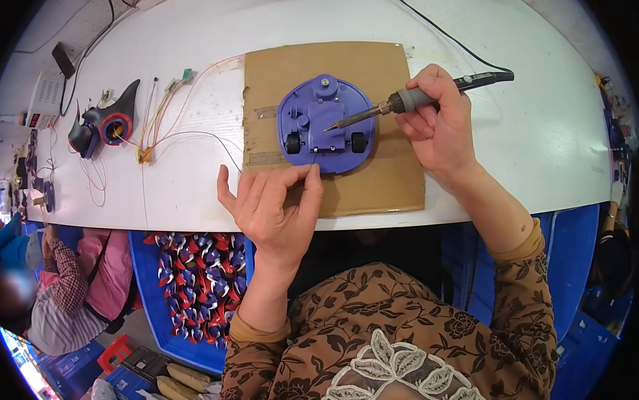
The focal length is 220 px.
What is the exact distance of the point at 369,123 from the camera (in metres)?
0.228

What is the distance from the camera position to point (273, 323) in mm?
267

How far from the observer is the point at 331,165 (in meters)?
0.233

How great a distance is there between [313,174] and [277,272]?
11.4cm

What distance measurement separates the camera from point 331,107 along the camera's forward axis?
216 millimetres

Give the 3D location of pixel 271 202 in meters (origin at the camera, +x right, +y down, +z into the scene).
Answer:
(-0.041, 0.002, 0.184)

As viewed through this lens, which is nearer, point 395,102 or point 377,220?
point 395,102

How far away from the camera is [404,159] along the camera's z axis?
24.5 cm

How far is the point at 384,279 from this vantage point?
1.084ft

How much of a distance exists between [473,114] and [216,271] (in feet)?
2.208

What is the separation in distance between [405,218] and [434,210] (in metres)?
0.045

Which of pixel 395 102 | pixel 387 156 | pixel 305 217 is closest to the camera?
pixel 395 102

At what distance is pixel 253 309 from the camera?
0.839 ft

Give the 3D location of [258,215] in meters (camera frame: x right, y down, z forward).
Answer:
(-0.053, 0.014, 0.184)

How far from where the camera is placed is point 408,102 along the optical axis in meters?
0.167

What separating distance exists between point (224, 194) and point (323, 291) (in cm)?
23.7

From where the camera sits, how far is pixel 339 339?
8.83 inches

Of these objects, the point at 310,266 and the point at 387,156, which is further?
the point at 310,266

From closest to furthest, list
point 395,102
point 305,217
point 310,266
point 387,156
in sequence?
1. point 395,102
2. point 305,217
3. point 387,156
4. point 310,266

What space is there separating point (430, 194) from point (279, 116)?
206 mm

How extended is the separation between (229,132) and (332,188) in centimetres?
14.7

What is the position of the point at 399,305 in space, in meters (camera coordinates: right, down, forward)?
(0.121, 0.155, 0.282)

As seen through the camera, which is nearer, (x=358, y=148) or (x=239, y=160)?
(x=358, y=148)
